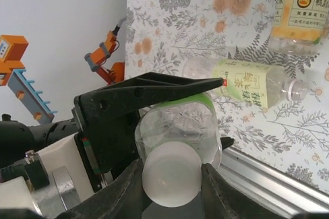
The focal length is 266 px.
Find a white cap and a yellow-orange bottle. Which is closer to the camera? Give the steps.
White cap: at (169, 174), depth ≈ 14.7 cm
Yellow-orange bottle: at (303, 6), depth ≈ 31.3 cm
Comparison: 14.7 < 31.3
Closer to the camera: white cap
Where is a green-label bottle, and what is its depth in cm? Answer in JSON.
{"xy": [184, 122], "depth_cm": 19.0}
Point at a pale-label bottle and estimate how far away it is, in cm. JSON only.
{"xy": [248, 83], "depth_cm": 39.1}
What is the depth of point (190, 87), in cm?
21.9
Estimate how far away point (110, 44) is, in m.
0.778
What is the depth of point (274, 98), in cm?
39.1
